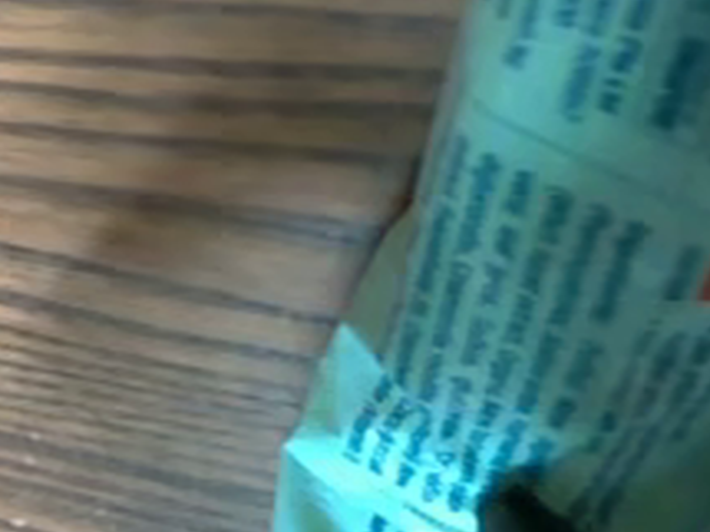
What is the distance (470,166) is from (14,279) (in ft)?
0.195

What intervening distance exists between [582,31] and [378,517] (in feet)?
0.159

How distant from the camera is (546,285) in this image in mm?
86

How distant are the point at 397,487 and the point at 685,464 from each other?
0.024 m

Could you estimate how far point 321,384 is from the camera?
0.101 m

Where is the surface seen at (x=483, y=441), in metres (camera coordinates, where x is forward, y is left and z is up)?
(0.094, -0.010, -0.014)

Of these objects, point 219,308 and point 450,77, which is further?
point 219,308

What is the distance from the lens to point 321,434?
10.1 cm

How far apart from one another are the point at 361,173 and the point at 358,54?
12 millimetres

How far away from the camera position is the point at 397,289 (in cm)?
9.5

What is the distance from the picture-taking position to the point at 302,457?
0.338 ft

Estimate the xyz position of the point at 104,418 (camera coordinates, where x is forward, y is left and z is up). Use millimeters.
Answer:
(125, 29, -18)

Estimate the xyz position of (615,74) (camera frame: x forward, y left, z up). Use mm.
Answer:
(78, -18, 14)

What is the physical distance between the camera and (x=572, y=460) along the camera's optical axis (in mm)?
92

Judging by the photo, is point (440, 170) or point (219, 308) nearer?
point (440, 170)

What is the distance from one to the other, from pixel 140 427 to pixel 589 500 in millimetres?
53

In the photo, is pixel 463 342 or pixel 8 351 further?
pixel 8 351

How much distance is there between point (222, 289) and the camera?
112mm

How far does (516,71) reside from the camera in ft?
0.264

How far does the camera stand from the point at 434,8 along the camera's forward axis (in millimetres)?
93
